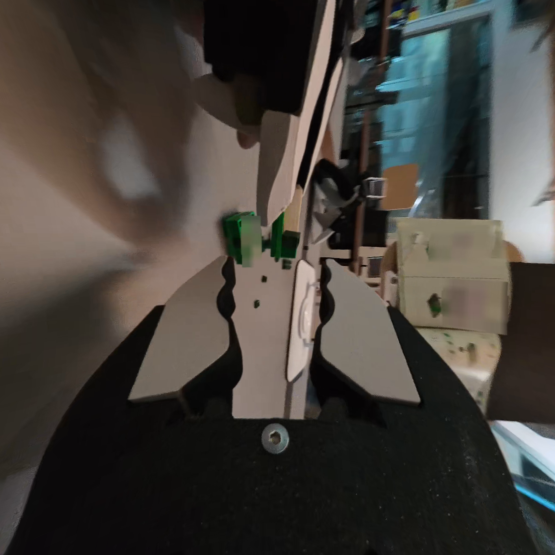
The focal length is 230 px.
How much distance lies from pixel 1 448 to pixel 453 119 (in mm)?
5391

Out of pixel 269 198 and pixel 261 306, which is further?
pixel 261 306

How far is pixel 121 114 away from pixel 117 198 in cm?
4.1

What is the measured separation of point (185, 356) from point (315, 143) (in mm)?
137

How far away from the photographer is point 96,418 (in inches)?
2.20

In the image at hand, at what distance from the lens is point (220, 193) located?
19.3 centimetres

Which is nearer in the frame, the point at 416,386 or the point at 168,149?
the point at 416,386

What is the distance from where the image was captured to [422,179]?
3.81 meters

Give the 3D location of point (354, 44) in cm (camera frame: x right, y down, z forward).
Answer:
(84.2, -256.2, 255.5)

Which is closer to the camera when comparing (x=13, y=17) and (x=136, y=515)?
(x=136, y=515)

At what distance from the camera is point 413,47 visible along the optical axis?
4.15 m

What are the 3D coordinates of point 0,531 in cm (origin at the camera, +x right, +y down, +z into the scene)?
(-9.8, 9.0, 8.2)

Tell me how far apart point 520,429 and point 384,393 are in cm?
421.0

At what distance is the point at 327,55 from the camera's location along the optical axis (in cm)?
10.0

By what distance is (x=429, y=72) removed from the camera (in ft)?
13.13

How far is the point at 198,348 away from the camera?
2.90 inches

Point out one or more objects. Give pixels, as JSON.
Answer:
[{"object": "green-and-white brick assembly", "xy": [238, 243]}]

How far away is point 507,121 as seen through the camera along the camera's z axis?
338.9 cm
